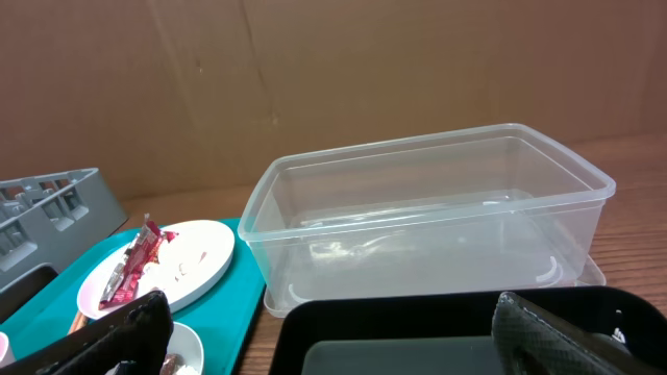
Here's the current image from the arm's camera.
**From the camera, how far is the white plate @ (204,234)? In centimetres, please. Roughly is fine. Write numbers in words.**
Forty-eight centimetres.

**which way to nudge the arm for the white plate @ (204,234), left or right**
Left.

